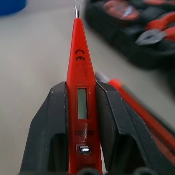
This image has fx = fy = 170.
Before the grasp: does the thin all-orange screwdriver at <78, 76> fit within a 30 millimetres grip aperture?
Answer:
Yep
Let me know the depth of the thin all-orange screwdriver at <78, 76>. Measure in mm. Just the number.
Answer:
90
